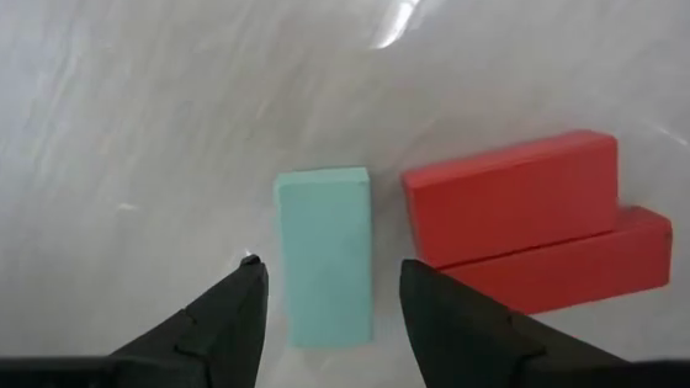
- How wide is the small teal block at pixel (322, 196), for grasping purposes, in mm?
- About 28 millimetres
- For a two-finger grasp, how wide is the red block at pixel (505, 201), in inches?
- About 1.3 inches
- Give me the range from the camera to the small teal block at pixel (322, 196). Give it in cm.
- About 12.4 centimetres
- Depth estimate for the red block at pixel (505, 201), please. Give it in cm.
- About 12.6 centimetres
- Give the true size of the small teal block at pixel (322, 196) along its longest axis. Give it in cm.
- About 6.3 centimetres
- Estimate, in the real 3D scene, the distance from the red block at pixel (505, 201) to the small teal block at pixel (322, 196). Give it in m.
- About 0.058 metres
